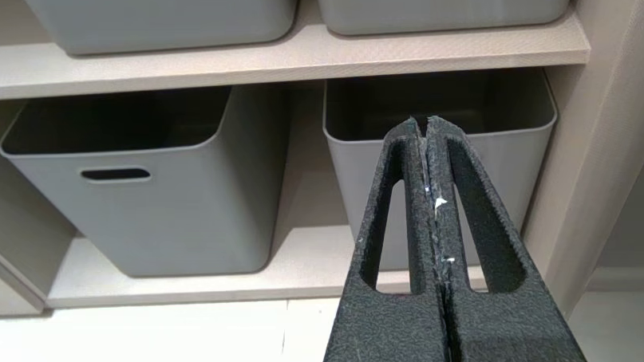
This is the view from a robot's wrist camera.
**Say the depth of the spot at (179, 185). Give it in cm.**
62.5 centimeters

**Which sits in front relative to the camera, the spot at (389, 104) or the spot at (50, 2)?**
the spot at (50, 2)

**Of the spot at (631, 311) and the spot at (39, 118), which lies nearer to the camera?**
the spot at (631, 311)

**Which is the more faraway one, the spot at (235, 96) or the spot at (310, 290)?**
the spot at (310, 290)

